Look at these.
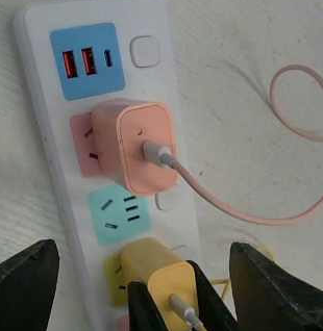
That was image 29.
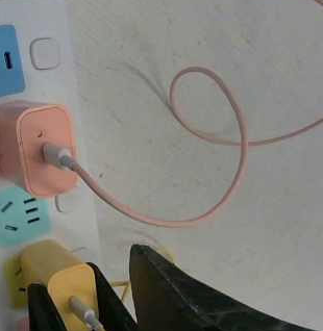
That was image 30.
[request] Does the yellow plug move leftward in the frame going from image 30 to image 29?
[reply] no
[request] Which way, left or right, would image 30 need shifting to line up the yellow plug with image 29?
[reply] right
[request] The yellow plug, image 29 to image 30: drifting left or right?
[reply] left
